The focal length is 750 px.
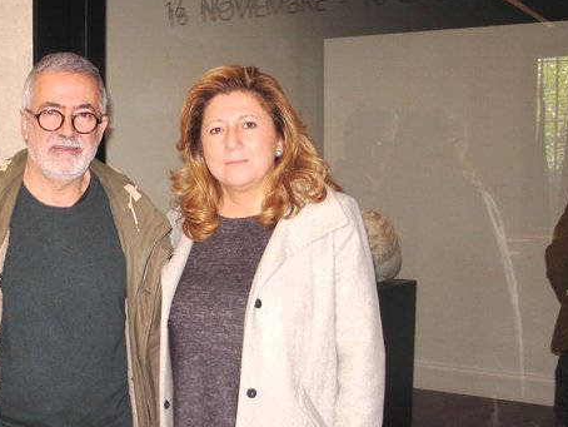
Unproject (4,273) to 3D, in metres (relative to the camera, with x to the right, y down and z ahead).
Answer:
(-0.75, 0.16, 1.96)

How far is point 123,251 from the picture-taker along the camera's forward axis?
2061mm

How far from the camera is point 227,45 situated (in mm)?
2880

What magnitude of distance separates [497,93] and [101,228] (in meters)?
1.36

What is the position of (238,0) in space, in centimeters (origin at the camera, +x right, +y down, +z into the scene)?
(-17, -80, 283)

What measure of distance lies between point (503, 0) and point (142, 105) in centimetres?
147

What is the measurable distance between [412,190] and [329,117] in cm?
40

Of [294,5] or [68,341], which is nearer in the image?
[68,341]

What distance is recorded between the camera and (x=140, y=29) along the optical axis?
3091mm

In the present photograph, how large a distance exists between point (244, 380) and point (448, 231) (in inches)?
44.1

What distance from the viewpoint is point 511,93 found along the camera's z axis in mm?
2504

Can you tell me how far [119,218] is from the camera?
208 centimetres

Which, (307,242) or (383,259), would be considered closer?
(307,242)

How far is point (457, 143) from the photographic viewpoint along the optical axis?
2.58m

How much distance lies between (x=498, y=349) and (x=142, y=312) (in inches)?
49.6

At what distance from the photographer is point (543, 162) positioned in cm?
246

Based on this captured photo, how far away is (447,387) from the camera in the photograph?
2.67 meters

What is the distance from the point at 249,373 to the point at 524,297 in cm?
115

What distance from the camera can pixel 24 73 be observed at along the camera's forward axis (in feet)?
9.07

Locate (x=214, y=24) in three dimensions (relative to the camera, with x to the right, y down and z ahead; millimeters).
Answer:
(-270, -733, 2904)
